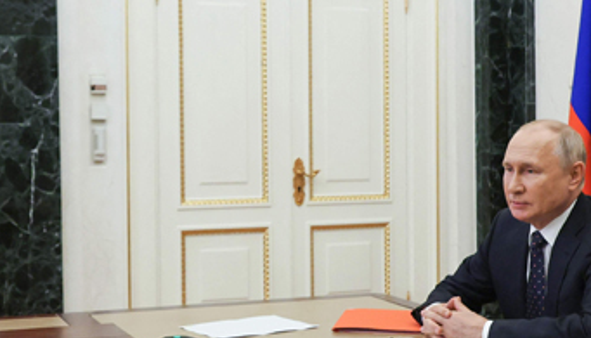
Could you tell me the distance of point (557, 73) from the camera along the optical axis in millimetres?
4889

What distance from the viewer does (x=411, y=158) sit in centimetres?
519

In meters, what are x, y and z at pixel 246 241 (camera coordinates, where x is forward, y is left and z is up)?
(4.84, 0.26, -0.39)

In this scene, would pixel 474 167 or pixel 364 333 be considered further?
pixel 474 167

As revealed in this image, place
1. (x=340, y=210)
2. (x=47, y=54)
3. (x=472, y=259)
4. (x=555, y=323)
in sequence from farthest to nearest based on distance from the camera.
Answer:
1. (x=340, y=210)
2. (x=47, y=54)
3. (x=472, y=259)
4. (x=555, y=323)

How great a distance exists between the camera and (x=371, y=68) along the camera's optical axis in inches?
200

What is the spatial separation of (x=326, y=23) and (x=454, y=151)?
3.32 feet

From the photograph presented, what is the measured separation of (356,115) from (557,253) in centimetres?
280

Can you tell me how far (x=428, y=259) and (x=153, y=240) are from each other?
1608 millimetres

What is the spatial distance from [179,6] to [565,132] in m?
2.72

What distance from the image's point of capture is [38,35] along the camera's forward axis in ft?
14.0

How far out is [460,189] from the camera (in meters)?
5.20

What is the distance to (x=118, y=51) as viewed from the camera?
4.48m

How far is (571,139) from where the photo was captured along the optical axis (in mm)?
2367

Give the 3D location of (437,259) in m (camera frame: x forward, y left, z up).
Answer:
(5.24, -0.79, -0.51)

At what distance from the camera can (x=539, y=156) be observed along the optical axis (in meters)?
2.33

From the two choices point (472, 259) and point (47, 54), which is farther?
point (47, 54)

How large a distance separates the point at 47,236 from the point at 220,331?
2272 millimetres

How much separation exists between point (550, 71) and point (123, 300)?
2516mm

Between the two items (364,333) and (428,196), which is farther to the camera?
(428,196)

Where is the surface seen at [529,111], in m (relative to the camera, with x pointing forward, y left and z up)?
(5.06, -1.25, 0.31)

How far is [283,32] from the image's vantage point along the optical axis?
488 cm

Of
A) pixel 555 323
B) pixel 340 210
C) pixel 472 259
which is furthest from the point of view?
pixel 340 210
